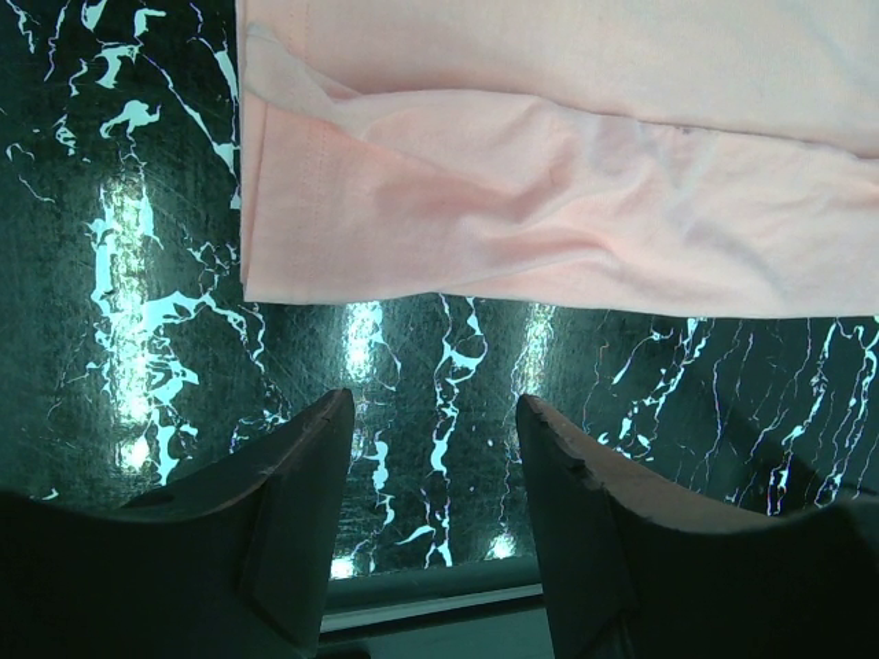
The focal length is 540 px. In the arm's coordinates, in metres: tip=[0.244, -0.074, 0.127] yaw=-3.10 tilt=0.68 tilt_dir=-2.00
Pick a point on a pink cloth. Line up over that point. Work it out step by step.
Pink cloth: pixel (661, 157)
Spot straight below the gripper: (352, 311)
Error right in the image ≈ 0.159 m
Error up in the image ≈ 0.074 m
Image right, in the arm's axes = (cos(yaw), sin(yaw)) = (cos(-3.10), sin(-3.10)) = (-0.999, -0.042)
Image up, in the arm's axes = (-sin(yaw), cos(yaw)) = (0.042, -0.999)
Move = error right · image right + error up · image up = 0.159 · (-0.999, -0.042) + 0.074 · (0.042, -0.999) = (-0.156, -0.081) m
Goal = tip + move = (0.244, -0.074) + (-0.156, -0.081) = (0.088, -0.155) m
Distance to move = √((-0.156)² + (-0.081)²) = 0.176 m
Lined up to begin with (within 0.02 m)? 0.176 ≥ 0.02, so no
